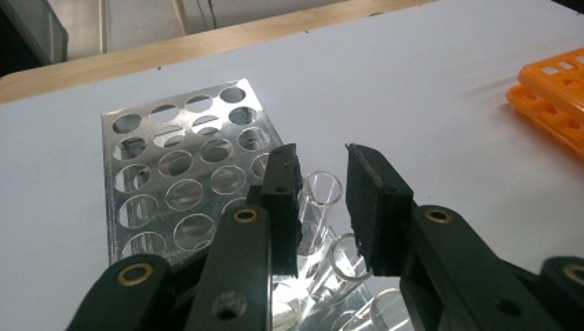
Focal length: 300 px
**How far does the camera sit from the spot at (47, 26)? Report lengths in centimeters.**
138.0 centimeters

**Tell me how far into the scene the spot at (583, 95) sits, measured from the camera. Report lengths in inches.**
9.8 inches

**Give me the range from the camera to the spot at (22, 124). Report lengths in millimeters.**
301 millimeters

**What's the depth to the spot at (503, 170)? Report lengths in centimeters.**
26.0 centimeters

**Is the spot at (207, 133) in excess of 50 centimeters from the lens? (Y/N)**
N

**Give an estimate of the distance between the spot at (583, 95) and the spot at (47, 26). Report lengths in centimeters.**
187.7 centimeters

